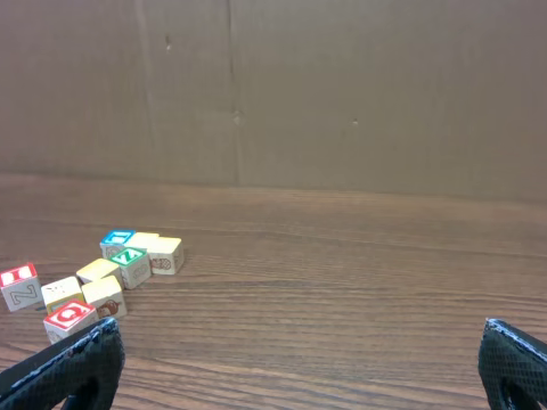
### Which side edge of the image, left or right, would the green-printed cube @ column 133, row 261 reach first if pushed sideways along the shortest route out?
left

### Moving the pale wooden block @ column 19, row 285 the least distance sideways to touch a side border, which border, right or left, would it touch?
left

